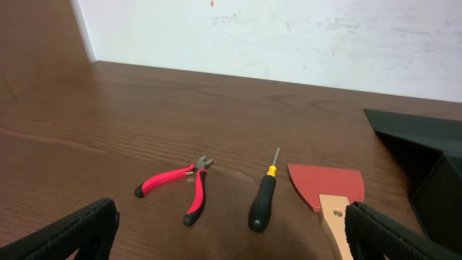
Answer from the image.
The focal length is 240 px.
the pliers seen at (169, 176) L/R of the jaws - Left.
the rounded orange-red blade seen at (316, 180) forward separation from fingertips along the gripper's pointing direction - 17.6 cm.
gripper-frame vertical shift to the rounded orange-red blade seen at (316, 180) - 12.1 cm down.
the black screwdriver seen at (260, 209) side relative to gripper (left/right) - Right.
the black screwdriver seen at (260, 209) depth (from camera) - 26.4 cm.
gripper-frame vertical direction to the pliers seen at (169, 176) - Down.
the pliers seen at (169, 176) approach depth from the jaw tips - 18.0 cm.
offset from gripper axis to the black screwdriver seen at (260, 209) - 3.2 cm right, then 12.3 cm down.
